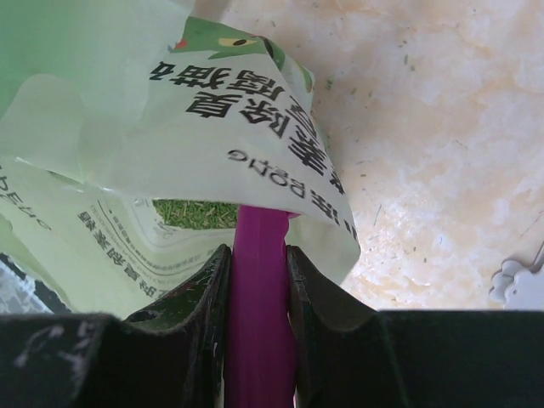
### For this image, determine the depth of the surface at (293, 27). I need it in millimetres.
317 millimeters

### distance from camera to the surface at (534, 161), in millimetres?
290 millimeters

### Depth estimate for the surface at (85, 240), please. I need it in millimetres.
184 millimeters

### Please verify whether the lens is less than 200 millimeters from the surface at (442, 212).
nope

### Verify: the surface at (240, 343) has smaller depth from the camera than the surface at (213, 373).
nope

